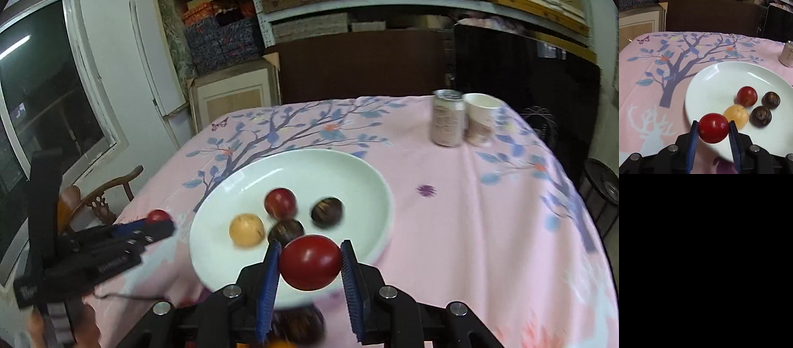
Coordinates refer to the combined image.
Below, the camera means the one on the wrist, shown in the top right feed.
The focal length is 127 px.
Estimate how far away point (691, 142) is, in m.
0.088
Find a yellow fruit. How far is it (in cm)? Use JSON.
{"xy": [736, 115], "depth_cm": 20.1}
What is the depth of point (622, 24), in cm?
81.1
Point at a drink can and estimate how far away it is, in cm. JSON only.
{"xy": [789, 56], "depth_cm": 39.1}
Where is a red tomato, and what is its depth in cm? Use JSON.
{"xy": [713, 127], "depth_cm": 10.6}
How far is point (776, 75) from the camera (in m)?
0.301
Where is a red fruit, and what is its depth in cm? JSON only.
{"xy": [747, 96], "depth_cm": 23.1}
